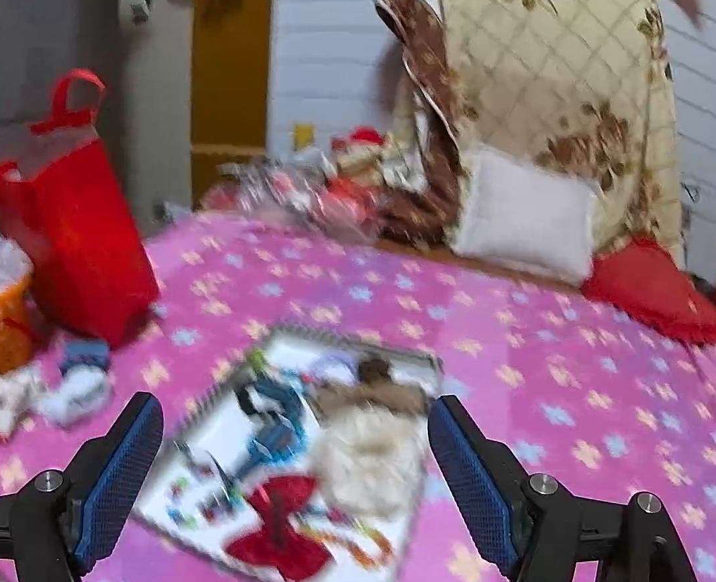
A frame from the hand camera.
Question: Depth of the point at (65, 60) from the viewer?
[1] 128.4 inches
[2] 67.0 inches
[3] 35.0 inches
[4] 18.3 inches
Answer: 3

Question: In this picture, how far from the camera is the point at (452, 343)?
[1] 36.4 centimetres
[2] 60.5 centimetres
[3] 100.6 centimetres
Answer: 2

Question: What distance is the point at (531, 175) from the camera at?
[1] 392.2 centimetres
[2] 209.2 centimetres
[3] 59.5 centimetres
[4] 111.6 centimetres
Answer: 4

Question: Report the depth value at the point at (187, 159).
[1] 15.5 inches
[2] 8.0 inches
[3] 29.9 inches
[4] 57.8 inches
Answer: 4

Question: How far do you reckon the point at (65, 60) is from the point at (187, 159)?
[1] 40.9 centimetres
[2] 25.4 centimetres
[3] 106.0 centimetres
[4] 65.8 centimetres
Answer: 4

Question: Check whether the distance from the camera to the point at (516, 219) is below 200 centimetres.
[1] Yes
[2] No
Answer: 1

